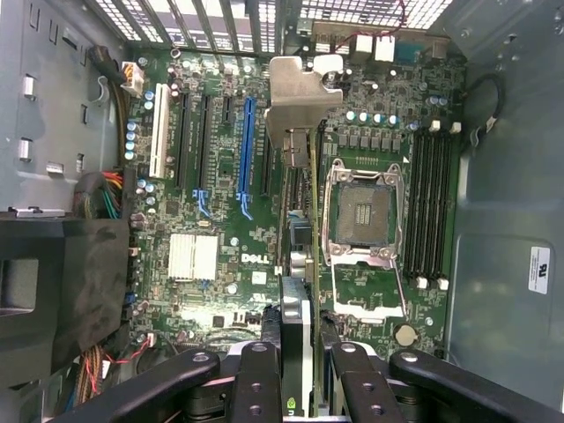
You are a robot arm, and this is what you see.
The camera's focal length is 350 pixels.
[request] From where this photo was taken, how far away is the CPU socket located at 361,211?
[reply] 33.4 cm
[request] Quick one: depth of pixel 404,123?
[reply] 33.5 cm
[request] Between pixel 44,90 and the CPU socket located at 361,211, what's the distance?
[reply] 26.8 cm
[request] I'd like to know the distance between the gpu located at 298,203 and pixel 135,191.
[reply] 15.3 cm
[request] What's the z-distance of the gpu located at 298,203 from the camera?
[reply] 33.3 cm
[request] What is the distance between the camera and pixel 424,220?
[reply] 33.5 cm
[request] how far away is pixel 44,90 from the camera in this shot
[reply] 22.4 cm
[request] What depth does the camera see pixel 170,279 at?
[reply] 33.1 cm
